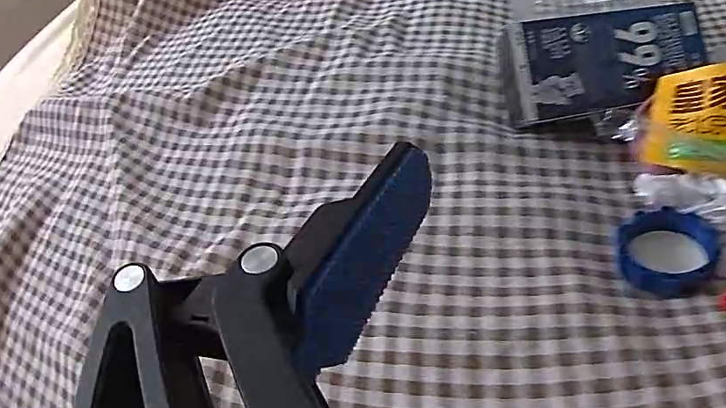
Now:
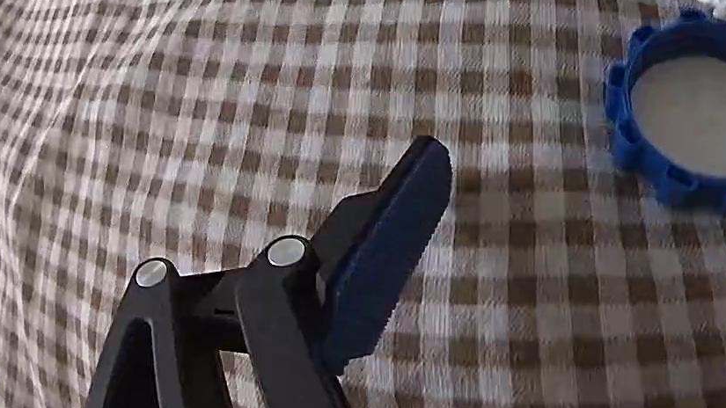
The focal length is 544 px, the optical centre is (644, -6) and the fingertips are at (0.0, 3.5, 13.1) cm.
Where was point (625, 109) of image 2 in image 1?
[624, 253]
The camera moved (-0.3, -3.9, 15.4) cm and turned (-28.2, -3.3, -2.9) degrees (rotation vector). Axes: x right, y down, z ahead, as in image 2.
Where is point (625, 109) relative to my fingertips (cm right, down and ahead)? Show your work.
Match in image 1: (624, 253)
Lens distortion: too large to triangulate
Estimated depth ≈ 12.7 cm
Right of the camera = (x − centre x) × depth ÷ focal length = (625 − 644) × 12.7 ÷ 544 = -0.4 cm
Down from the camera = (y − centre y) × depth ÷ focal length = (109 − (-6)) × 12.7 ÷ 544 = 2.7 cm
Offset = (right, down, depth) − fingertips = (-0.4, 2.7, 12.7) − (0.0, 3.5, 13.1) = (-0.4, -0.8, -0.4) cm
Is that point where the fingertips would close? yes
